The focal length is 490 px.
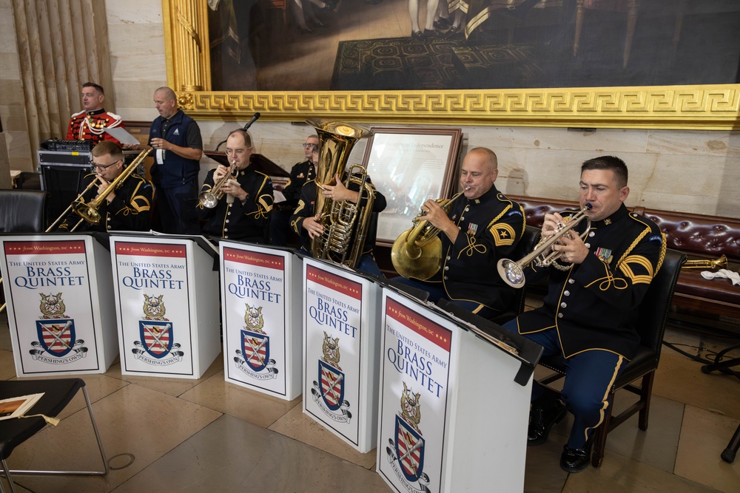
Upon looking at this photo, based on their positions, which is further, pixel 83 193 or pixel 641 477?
pixel 83 193

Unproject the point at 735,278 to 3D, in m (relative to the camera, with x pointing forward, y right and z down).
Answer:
(3.57, 2.64, 0.23)

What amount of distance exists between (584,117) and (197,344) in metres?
3.85

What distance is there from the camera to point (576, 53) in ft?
14.9

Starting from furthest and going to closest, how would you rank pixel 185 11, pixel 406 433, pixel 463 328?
pixel 185 11, pixel 406 433, pixel 463 328

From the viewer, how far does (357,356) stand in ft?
7.69

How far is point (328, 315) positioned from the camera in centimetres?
248

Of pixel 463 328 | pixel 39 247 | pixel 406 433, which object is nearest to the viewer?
pixel 463 328

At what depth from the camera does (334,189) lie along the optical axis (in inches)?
125

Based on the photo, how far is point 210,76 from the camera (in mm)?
6742

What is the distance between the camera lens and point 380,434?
2.26 m

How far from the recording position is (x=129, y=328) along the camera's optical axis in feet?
10.3

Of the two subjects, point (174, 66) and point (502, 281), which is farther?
point (174, 66)

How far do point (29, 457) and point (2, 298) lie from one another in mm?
2206

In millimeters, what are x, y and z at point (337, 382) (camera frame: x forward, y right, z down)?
(2514, -164, 692)

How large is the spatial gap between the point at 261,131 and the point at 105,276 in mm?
3777

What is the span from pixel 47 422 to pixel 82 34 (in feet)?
22.4

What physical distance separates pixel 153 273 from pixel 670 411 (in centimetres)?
326

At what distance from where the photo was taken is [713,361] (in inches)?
148

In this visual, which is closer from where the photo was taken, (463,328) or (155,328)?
(463,328)

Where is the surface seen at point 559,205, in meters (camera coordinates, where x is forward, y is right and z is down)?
(4.69, 1.79, -0.39)

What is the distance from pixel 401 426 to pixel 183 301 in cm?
165

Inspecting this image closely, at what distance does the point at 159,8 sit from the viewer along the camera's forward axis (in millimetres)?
6824
